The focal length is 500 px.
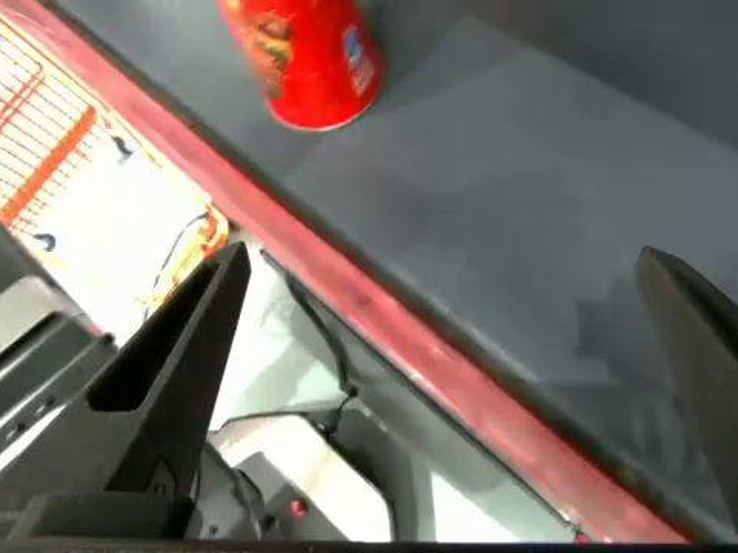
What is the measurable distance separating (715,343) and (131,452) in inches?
3.75

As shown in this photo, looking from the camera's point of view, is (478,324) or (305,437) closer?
(478,324)

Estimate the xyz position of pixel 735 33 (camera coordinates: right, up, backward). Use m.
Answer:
(0.192, 0.128, -0.246)

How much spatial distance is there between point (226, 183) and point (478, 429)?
0.197 meters

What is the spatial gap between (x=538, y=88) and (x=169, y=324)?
24.1cm

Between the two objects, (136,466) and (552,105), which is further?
(552,105)

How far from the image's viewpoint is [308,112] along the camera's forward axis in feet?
0.914

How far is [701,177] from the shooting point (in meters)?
0.227

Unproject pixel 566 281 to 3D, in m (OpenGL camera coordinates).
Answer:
(0.092, -0.002, -0.228)

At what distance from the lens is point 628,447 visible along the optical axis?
20.0 cm

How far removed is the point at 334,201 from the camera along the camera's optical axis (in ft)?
0.896

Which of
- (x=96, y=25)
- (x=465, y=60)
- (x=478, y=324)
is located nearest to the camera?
(x=478, y=324)

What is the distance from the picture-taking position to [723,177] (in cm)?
22.4

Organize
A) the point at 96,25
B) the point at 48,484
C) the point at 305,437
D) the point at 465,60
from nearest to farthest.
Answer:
1. the point at 48,484
2. the point at 465,60
3. the point at 96,25
4. the point at 305,437

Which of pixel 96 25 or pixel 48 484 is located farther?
pixel 96 25

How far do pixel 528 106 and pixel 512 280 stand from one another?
0.099 metres

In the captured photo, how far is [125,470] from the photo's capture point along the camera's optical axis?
70 millimetres

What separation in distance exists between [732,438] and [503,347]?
0.146m

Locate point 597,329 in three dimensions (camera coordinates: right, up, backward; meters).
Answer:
(0.102, -0.024, -0.218)

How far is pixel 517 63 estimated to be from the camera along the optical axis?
10.78 inches

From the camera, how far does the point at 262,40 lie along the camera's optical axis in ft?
0.774

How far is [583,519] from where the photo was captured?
0.672 feet

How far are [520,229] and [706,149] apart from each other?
9.8 cm
